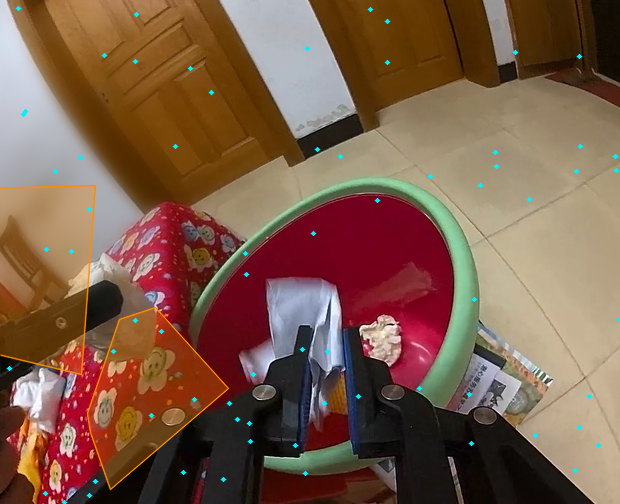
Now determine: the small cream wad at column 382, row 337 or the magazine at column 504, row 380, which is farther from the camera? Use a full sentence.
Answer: Of the small cream wad at column 382, row 337 and the magazine at column 504, row 380, the one with the larger depth is the small cream wad.
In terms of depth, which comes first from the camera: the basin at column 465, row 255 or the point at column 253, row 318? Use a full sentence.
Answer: In the depth comparison of the basin at column 465, row 255 and the point at column 253, row 318, the closer one is the basin at column 465, row 255.
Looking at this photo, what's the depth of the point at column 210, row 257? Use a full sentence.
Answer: The depth of the point at column 210, row 257 is 44.4 centimetres.
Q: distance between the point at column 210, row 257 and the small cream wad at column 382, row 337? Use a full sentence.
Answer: Between the point at column 210, row 257 and the small cream wad at column 382, row 337, the distance is 28.1 centimetres.
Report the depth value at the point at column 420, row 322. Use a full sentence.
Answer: The distance between the lens and the point at column 420, row 322 is 37.1 centimetres.
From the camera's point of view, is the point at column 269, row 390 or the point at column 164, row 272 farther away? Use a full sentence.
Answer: As for the point at column 164, row 272 and the point at column 269, row 390, the farther away is the point at column 164, row 272.
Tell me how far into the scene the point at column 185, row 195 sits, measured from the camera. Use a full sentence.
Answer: The point at column 185, row 195 is at a depth of 176.9 centimetres.
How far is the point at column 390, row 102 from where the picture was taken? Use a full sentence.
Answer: The point at column 390, row 102 appears at a camera distance of 162.3 centimetres.
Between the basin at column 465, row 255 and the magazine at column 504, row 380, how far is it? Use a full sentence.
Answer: A string stretched from the magazine at column 504, row 380 to the basin at column 465, row 255 would measure 26.2 centimetres.
